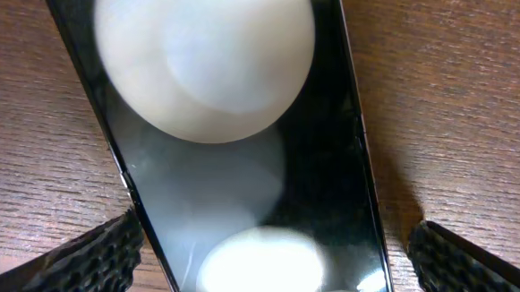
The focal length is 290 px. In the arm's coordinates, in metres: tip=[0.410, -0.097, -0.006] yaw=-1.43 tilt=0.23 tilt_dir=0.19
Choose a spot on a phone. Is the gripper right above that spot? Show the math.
Phone: at (257, 205)
Where the gripper would land: (279, 234)
Offset right in the image ~ -0.006 m
Offset up in the image ~ 0.012 m
Image right, in the arm's axes = (cos(yaw), sin(yaw)) = (cos(-1.43), sin(-1.43)) = (0.140, -0.990)
Image up, in the arm's axes = (-sin(yaw), cos(yaw)) = (0.990, 0.140)
Move = offset right * image right + offset up * image up = -0.006 * (0.140, -0.990) + 0.012 * (0.990, 0.140) = (0.011, 0.008) m
Target = tip + move = (0.410, -0.097) + (0.011, 0.008) = (0.421, -0.089) m
Length of the move = sqrt(0.011**2 + 0.008**2) = 0.014 m
Lined up (within 0.02 m)? 0.014 < 0.02, so yes
